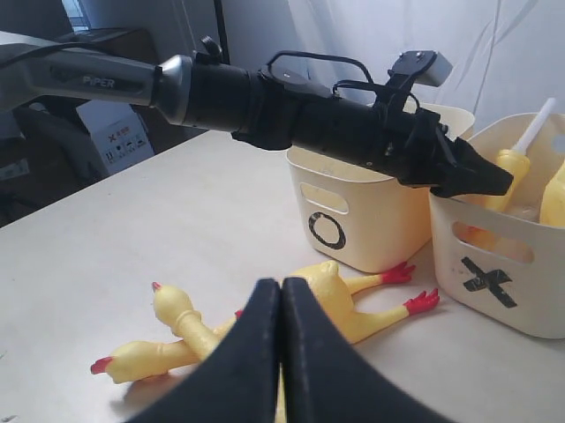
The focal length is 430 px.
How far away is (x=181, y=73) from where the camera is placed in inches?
13.52

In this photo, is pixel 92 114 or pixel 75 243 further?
pixel 92 114

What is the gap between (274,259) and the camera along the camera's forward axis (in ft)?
2.04

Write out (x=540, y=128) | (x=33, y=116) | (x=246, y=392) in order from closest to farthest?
(x=246, y=392) → (x=540, y=128) → (x=33, y=116)

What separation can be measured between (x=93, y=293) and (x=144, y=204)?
252mm

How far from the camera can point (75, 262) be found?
705 mm

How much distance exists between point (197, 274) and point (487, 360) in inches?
14.87

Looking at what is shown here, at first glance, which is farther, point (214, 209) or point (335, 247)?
point (214, 209)

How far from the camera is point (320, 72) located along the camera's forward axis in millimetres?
1158

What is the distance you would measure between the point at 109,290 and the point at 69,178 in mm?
1548

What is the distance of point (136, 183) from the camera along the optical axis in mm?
935

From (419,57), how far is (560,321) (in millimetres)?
281

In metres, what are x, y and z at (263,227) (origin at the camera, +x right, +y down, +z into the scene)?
(-0.029, 0.056, 0.698)

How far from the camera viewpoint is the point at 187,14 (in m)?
1.72

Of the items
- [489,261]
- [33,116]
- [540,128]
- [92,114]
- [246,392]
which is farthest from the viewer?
[33,116]

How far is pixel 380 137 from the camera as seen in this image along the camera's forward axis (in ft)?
1.28

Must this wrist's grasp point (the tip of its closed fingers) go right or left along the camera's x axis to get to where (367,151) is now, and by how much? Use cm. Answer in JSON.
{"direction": "right", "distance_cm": 7.9}

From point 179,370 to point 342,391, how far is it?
1.507ft

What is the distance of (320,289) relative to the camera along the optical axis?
44.9 centimetres

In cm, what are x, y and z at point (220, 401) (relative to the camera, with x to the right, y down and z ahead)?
(-0.9, 3.1, 6.4)

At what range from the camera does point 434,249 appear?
1.619 feet

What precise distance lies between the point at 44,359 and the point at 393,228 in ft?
1.47

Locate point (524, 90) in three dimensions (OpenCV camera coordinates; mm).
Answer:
(395, -167, 711)

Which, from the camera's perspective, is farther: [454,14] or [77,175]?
[77,175]

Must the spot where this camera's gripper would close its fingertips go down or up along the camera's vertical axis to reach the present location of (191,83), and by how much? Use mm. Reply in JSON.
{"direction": "up", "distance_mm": 119}

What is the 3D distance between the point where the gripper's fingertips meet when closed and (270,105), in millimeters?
273

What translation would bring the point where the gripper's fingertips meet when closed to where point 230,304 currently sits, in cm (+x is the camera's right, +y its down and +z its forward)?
(-6.4, 11.0, 43.5)
